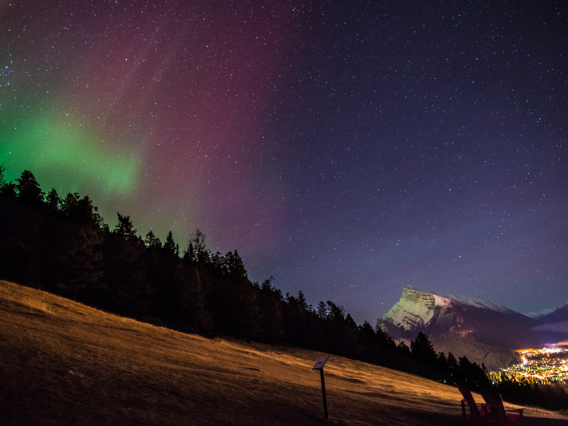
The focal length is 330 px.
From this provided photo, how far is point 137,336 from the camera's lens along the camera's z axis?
21.0m

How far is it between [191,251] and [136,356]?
5925 cm

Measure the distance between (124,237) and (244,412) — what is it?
6079 cm

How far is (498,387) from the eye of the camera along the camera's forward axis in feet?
254

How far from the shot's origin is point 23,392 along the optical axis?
6711 mm

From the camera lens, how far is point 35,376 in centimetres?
790

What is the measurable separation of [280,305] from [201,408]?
6339cm

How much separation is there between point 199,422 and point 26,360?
5.67 m

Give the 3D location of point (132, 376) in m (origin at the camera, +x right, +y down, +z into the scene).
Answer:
(-4.93, 5.29, 10.38)

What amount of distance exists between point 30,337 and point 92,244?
1308 inches

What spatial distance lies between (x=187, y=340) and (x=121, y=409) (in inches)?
831

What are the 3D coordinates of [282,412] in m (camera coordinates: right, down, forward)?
(-0.05, 5.96, 9.72)

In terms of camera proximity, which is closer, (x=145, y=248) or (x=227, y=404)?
(x=227, y=404)

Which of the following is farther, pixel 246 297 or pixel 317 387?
pixel 246 297

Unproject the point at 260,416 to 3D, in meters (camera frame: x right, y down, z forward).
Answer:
(-0.65, 5.53, 8.84)

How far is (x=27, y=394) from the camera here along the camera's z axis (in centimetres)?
663

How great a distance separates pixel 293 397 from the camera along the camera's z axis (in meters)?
12.3

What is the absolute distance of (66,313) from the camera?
20.6m

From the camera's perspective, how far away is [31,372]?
8112mm

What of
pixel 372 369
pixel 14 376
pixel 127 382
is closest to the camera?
pixel 14 376

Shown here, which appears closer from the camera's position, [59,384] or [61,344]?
[59,384]

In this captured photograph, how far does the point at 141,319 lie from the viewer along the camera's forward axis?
141ft

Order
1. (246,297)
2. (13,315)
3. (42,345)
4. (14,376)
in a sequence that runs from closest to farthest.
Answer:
(14,376), (42,345), (13,315), (246,297)
